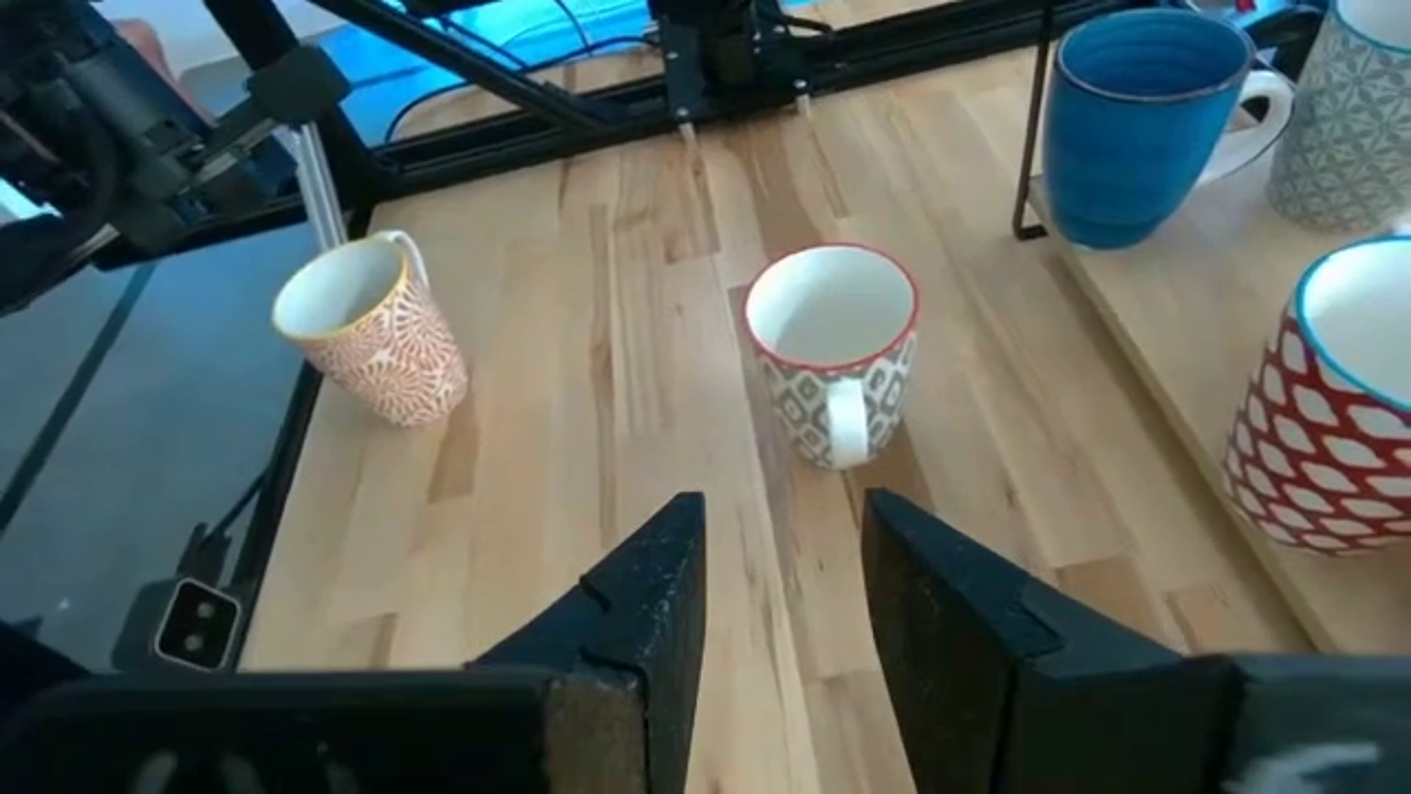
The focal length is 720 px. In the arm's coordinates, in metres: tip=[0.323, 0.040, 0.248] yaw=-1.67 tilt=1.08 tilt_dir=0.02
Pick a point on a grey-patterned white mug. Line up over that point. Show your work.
Grey-patterned white mug: pixel (830, 301)
Going straight down, the gripper lands: below the picture
Error right in the picture ≈ 0.014 m
Error up in the picture ≈ 0.230 m
Picture right, in the arm's axes = (cos(yaw), sin(yaw)) = (cos(-1.67), sin(-1.67)) = (-0.099, -0.995)
Picture up, in the arm's axes = (-sin(yaw), cos(yaw)) = (0.995, -0.099)
Move = error right * picture right + error up * picture up = 0.014 * (-0.099, -0.995) + 0.230 * (0.995, -0.099) = (0.227, -0.037) m
New position = tip + move = (0.323, 0.040) + (0.227, -0.037) = (0.550, 0.003) m
Length of the move = sqrt(0.227^2 + (-0.037)^2) = 0.230 m
Lined up already (within 0.02 m)? 0.230 >= 0.02, so no
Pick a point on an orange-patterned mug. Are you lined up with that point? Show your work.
Orange-patterned mug: pixel (384, 320)
Going straight down, the gripper lands: below the picture
Error right in the picture ≈ -0.242 m
Error up in the picture ≈ 0.247 m
Picture right, in the arm's axes = (cos(yaw), sin(yaw)) = (cos(-1.67), sin(-1.67)) = (-0.099, -0.995)
Picture up, in the arm's axes = (-sin(yaw), cos(yaw)) = (0.995, -0.099)
Move = error right * picture right + error up * picture up = -0.242 * (-0.099, -0.995) + 0.247 * (0.995, -0.099) = (0.270, 0.216) m
New position = tip + move = (0.323, 0.040) + (0.270, 0.216) = (0.593, 0.256) m
Length of the move = sqrt(0.270^2 + 0.216^2) = 0.346 m
Lined up (within 0.02 m)? 0.346 >= 0.02, so no
